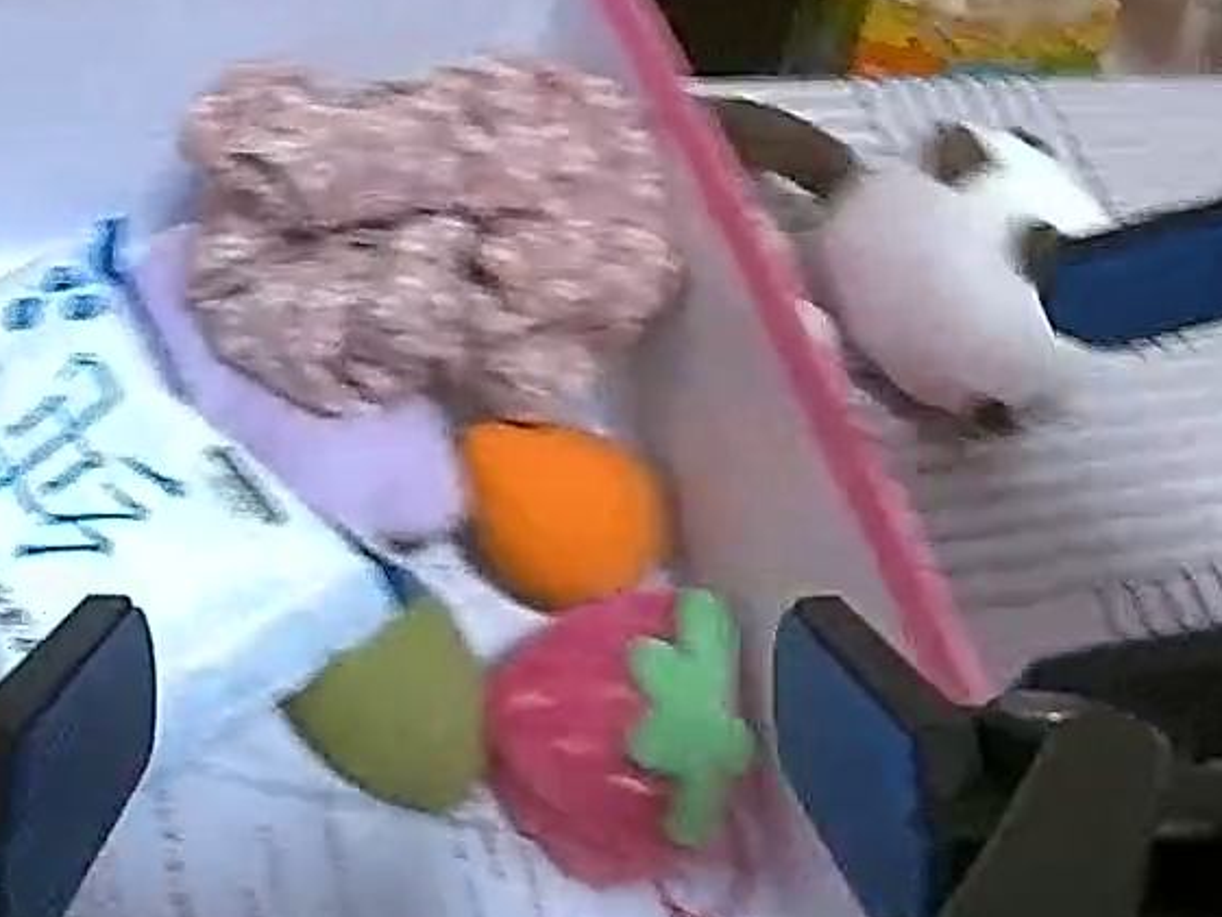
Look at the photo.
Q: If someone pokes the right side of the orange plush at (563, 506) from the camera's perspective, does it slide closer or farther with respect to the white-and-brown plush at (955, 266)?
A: farther
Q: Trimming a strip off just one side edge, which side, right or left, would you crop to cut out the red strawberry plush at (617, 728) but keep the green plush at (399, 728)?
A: right
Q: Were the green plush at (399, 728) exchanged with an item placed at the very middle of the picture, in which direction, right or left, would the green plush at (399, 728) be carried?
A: right
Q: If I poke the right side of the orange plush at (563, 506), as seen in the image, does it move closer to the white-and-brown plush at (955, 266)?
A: no
